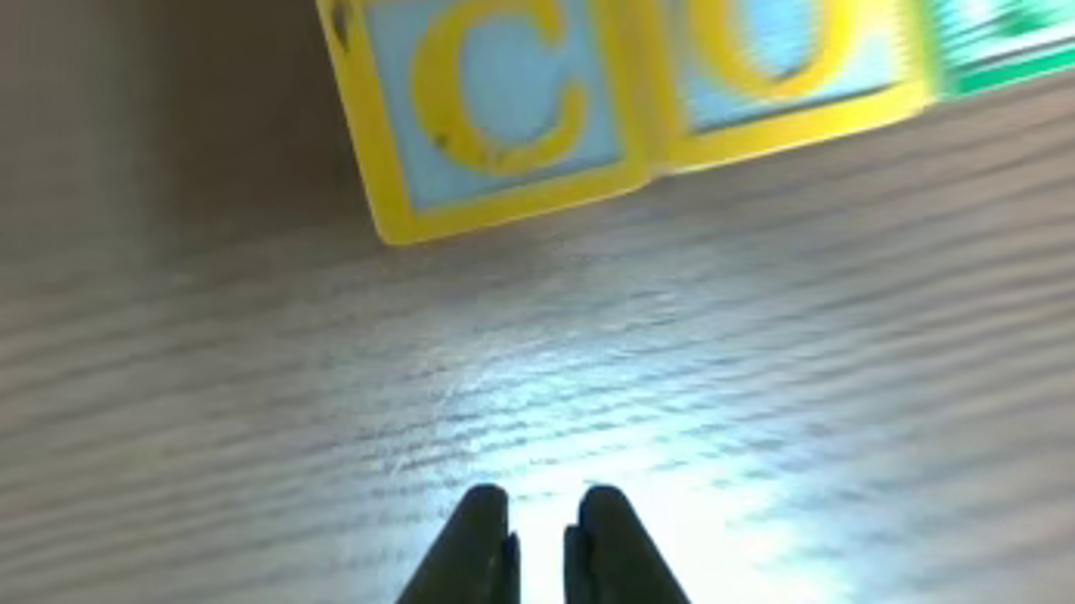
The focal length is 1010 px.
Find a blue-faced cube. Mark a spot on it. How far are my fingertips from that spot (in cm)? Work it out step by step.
Where the fingertips would meet: at (522, 548), depth ≈ 9.5 cm
Blue-faced cube: at (469, 4), depth ≈ 9.8 cm
Ahead = object depth - fingertip depth = 9.8 - 9.5 = 0.3 cm
Right of the fingertips ≈ -0.5 cm
Down from the fingertips ≈ -5.2 cm
Straight-line distance = √(ahead² + right² + down²) = √(0.3² + (-0.5)² + (-5.2)²) = 5.2 cm
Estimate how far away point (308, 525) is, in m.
0.138
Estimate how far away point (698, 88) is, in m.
0.101
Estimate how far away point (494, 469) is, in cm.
13.8
